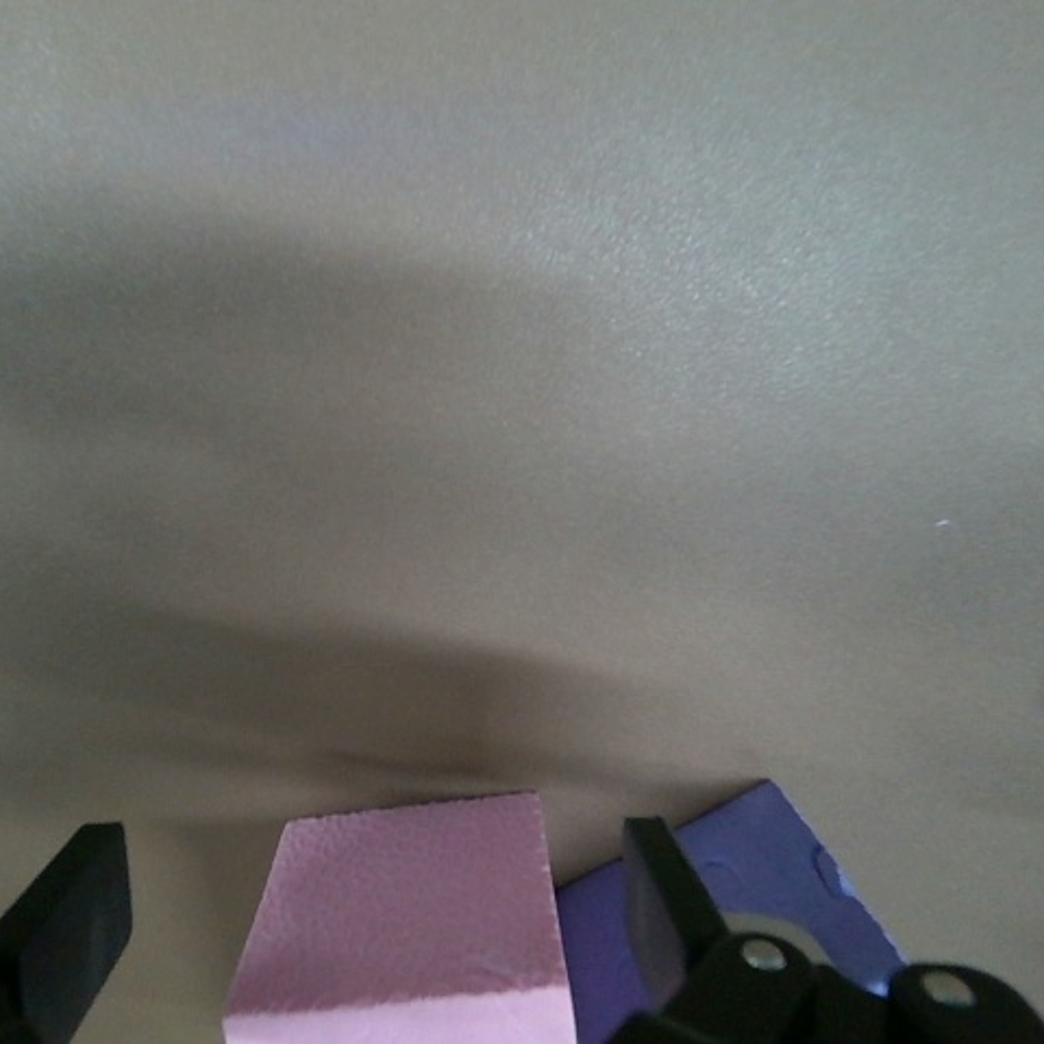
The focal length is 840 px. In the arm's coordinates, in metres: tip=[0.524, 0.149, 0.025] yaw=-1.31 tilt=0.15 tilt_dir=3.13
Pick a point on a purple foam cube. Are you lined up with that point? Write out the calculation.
Purple foam cube: at (407, 923)
Spot straight below the gripper: (390, 752)
Error right in the picture ≈ 0.006 m
Error up in the picture ≈ -0.015 m
Picture right, in the arm's axes = (cos(yaw), sin(yaw)) = (cos(-1.31), sin(-1.31)) = (0.258, -0.966)
Picture up, in the arm's axes = (-sin(yaw), cos(yaw)) = (0.966, 0.258)
Move = error right × picture right + error up × picture up = 0.006 × (0.258, -0.966) + (-0.015) × (0.966, 0.258) = (-0.013, -0.010) m
Target = tip + move = (0.524, 0.149) + (-0.013, -0.010) = (0.511, 0.139) m
Distance to move = √((-0.013)² + (-0.010)²) = 0.016 m
Lined up (within 0.02 m)? 0.016 < 0.02, so yes
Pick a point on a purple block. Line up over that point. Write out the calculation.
Purple block: at (764, 864)
Spot straight below the gripper: (390, 752)
Error right in the picture ≈ 0.078 m
Error up in the picture ≈ -0.013 m
Picture right, in the arm's axes = (cos(yaw), sin(yaw)) = (cos(-1.31), sin(-1.31)) = (0.258, -0.966)
Picture up, in the arm's axes = (-sin(yaw), cos(yaw)) = (0.966, 0.258)
Move = error right × picture right + error up × picture up = 0.078 × (0.258, -0.966) + (-0.013) × (0.966, 0.258) = (0.008, -0.079) m
Target = tip + move = (0.524, 0.149) + (0.008, -0.079) = (0.532, 0.070) m
Distance to move = √(0.008² + (-0.079)²) = 0.079 m
Lined up before the move (within 0.02 m)? 0.079 ≥ 0.02, so no
